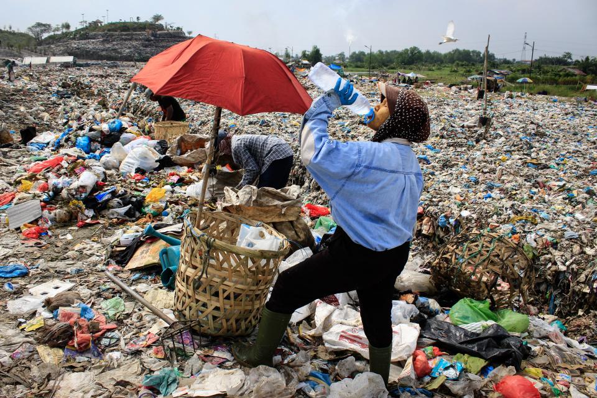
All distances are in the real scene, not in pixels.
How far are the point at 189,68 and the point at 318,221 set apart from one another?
247 cm

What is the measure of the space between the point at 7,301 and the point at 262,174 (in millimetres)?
2373

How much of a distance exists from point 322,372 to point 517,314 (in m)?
1.71

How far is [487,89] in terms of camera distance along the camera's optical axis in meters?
19.7

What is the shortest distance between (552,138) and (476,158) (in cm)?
252

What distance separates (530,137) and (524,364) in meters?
6.11

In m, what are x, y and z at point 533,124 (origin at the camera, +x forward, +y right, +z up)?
(8.32, 5.01, 1.60)

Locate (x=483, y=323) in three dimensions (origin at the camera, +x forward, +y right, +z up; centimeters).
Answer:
(282, 134, -90)

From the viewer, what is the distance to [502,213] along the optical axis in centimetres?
447

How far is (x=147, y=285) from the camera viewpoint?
3059mm

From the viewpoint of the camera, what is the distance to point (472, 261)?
3.16 metres

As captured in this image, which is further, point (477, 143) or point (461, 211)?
point (477, 143)

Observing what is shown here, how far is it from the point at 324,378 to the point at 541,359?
1578 millimetres

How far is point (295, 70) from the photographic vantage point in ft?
79.3

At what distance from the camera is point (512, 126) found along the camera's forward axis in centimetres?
827

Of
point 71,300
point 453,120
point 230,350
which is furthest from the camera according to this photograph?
point 453,120

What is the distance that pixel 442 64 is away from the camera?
60250 mm

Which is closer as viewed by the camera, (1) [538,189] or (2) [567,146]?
(1) [538,189]

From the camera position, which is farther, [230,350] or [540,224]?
[540,224]

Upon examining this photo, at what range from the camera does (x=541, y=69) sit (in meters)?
40.7

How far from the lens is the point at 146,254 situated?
3299mm

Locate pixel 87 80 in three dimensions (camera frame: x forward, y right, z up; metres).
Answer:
(17.86, -9.62, 5.42)

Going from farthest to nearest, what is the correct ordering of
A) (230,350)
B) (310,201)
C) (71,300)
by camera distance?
(310,201) → (71,300) → (230,350)
